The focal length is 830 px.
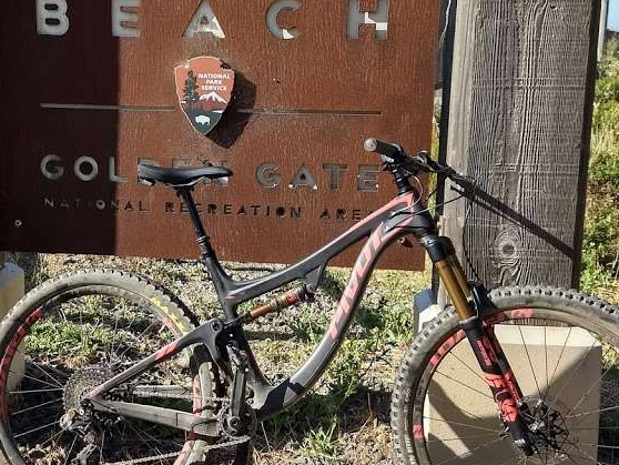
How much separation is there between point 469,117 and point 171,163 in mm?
1089

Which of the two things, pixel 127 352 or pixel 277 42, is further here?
pixel 127 352

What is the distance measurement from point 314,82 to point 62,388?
1486mm

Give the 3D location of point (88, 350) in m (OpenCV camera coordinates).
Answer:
(-1.02, 0.55, 3.78)

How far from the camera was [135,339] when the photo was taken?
358cm

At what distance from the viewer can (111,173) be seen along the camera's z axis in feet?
10.2

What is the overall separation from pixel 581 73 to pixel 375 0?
74 centimetres

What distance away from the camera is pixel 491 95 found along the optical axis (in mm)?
2859

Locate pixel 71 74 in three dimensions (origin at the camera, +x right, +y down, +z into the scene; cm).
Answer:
(-91, -60, 305)

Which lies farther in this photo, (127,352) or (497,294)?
(127,352)

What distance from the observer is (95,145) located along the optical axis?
10.2 feet

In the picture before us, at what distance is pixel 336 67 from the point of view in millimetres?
3002

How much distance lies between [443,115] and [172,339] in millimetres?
1287

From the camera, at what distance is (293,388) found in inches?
107

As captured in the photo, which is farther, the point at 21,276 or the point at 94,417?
the point at 21,276

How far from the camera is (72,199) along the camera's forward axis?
10.4 ft

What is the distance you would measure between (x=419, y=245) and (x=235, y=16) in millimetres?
1057

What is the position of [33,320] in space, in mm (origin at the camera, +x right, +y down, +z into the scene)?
(-940, 302, 2762)

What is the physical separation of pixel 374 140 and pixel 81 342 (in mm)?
2031

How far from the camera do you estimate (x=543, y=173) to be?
291 centimetres

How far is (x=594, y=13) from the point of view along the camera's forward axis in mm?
2827
